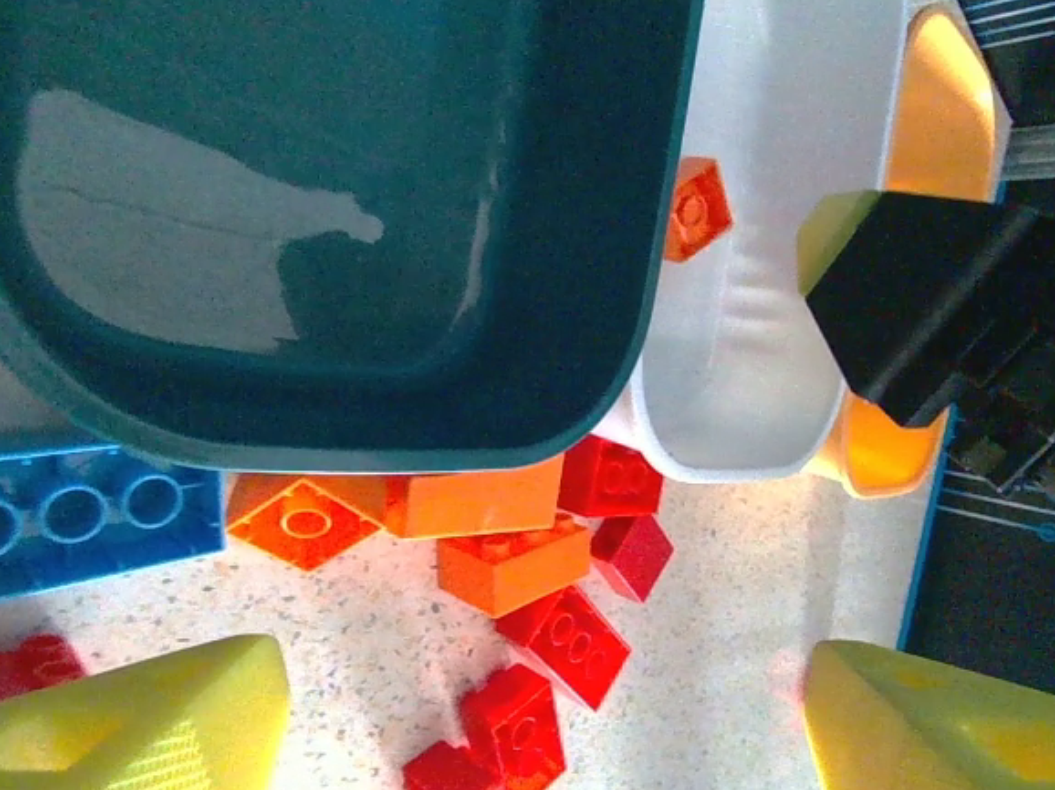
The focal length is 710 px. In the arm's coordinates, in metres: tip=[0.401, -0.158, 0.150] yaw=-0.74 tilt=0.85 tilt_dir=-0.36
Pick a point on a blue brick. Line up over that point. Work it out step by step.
Blue brick: at (70, 515)
Where the gripper would land: (203, 494)
Error right in the image ≈ -0.028 m
Error up in the image ≈ 0.001 m
Image right, in the arm's axes = (cos(yaw), sin(yaw)) = (cos(-0.74), sin(-0.74)) = (0.738, -0.674)
Image up, in the arm's axes = (-sin(yaw), cos(yaw)) = (0.674, 0.738)
Move = error right · image right + error up · image up = -0.028 · (0.738, -0.674) + 0.001 · (0.674, 0.738) = (-0.020, 0.020) m
New position = tip + move = (0.401, -0.158) + (-0.020, 0.020) = (0.381, -0.138) m
Length of the move = √((-0.020)² + 0.020²) = 0.028 m
Lined up before the move (within 0.02 m)? 0.028 ≥ 0.02, so no
